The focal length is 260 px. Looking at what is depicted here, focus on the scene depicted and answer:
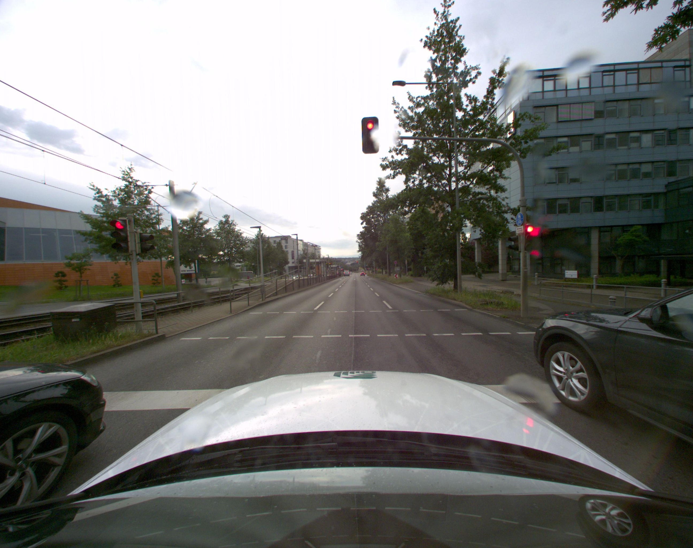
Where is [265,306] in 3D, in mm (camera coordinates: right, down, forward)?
(-4140, 1621, 12559)

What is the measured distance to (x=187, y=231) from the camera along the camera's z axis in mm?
40360

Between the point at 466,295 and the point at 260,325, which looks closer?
the point at 260,325

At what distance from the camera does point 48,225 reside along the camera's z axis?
3606 cm

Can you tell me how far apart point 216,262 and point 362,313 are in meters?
49.8

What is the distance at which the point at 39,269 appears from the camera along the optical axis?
34.5 m

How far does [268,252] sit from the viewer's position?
239 ft

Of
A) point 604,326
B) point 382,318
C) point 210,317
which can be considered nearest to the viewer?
point 604,326

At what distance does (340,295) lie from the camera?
1820cm

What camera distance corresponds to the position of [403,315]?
944 centimetres

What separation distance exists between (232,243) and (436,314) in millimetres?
49946

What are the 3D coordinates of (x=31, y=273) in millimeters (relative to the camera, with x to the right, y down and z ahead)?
(-41841, 124, 33946)

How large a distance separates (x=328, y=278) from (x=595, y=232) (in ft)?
129

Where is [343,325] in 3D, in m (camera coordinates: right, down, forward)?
(-0.22, 1.56, 7.74)

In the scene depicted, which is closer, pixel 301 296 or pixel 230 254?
pixel 301 296

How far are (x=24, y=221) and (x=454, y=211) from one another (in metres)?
53.5

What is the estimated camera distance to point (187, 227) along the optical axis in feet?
136

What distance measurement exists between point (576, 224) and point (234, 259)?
52.8m

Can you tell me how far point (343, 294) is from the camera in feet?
62.2

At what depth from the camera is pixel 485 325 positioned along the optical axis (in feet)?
24.0

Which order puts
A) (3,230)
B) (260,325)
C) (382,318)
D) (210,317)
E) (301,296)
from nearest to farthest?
(260,325)
(382,318)
(210,317)
(301,296)
(3,230)

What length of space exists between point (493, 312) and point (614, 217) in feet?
104

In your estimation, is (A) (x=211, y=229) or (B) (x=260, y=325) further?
(A) (x=211, y=229)
